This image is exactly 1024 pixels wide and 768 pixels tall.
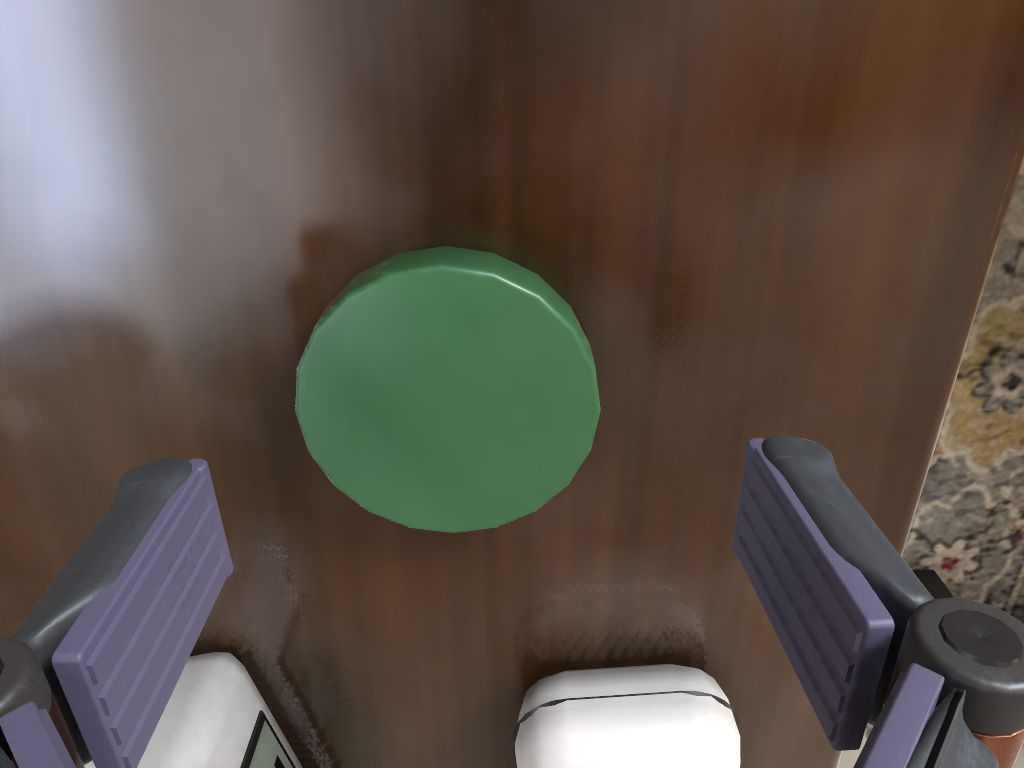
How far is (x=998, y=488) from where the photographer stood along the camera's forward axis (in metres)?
0.866

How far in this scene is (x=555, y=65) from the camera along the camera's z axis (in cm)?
14.4

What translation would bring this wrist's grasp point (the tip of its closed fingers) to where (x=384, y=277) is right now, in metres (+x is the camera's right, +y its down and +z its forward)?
(-0.020, -0.043, 0.014)

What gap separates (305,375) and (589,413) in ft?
0.199

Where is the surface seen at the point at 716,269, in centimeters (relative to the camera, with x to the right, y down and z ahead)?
(4.4, -2.5, 16.3)

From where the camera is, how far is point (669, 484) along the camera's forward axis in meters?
0.189

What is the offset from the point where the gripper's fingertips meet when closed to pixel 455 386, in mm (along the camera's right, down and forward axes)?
(-7, -22, 25)

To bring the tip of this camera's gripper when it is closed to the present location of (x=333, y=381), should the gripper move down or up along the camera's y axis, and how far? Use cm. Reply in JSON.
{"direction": "up", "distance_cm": 2.3}

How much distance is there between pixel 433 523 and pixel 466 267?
6.3cm

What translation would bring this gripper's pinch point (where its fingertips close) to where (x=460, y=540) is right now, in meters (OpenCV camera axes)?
(-0.008, 0.019, 0.062)

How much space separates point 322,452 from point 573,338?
6.1 centimetres

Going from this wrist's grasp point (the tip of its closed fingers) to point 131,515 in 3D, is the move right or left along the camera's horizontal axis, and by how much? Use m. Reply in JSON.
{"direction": "left", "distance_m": 0.052}

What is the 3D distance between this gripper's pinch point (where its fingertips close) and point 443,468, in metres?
0.036

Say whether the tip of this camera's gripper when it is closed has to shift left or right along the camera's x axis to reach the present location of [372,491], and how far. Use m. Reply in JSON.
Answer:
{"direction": "left", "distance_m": 0.026}

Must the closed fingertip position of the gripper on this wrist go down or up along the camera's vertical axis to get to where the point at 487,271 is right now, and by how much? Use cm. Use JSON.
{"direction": "up", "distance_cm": 4.4}

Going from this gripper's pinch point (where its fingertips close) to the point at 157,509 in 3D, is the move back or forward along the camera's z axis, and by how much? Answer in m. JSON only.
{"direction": "back", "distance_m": 0.019}

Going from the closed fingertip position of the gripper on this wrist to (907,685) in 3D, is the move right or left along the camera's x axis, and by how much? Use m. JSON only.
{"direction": "right", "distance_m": 0.049}

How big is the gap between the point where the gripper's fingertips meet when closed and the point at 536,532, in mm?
64

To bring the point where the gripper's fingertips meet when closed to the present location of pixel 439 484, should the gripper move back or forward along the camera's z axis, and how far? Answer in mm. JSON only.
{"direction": "forward", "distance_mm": 37}

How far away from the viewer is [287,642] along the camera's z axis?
0.212 m
